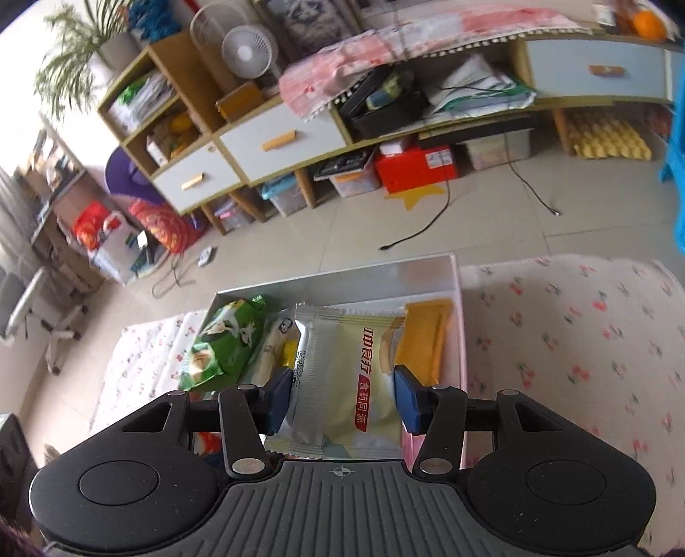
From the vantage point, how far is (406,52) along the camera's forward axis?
0.593 m

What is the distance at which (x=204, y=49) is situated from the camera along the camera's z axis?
0.707m

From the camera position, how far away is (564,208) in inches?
24.90

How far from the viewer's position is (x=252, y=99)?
785 mm

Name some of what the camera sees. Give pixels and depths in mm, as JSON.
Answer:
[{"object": "pale green-and-silver snack packet", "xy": [347, 377], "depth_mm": 128}]

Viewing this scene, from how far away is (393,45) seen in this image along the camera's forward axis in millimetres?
596

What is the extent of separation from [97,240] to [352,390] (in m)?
1.801

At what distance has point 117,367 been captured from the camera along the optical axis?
1.404ft

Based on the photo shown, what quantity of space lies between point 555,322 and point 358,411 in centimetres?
18.0

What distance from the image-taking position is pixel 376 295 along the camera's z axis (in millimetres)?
287

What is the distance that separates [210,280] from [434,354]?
1057 millimetres

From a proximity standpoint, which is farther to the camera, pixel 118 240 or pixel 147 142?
pixel 118 240

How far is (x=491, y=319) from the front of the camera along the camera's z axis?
23.4cm

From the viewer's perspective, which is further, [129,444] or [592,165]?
[592,165]

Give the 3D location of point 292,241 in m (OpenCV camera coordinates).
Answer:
(-0.168, -0.176, 1.023)

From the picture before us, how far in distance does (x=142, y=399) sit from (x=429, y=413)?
41.1 cm

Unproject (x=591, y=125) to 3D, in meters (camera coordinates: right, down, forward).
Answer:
(0.796, -0.544, 0.682)

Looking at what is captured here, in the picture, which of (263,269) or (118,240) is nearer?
(263,269)
